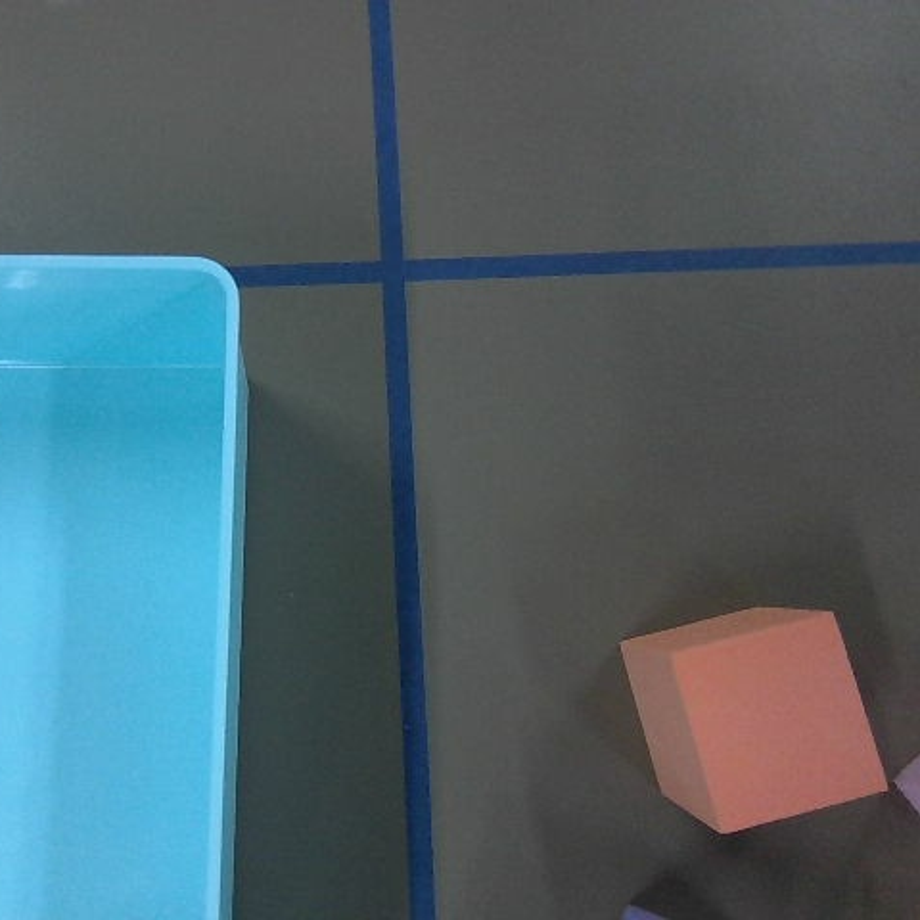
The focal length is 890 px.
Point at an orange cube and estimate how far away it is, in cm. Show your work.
Location: (754, 717)
Edges: (646, 746), (858, 687)
Size in pixels = sqrt((858 - 646)^2 + (746 - 687)^2) = 220 px
Actual size: about 8.2 cm
Depth = focal length * actual size / size in pixels = 890 * 8.2 / 220 = 33.2 cm
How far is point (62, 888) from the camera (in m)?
0.349
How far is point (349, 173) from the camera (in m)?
0.399
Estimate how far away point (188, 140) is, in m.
0.402
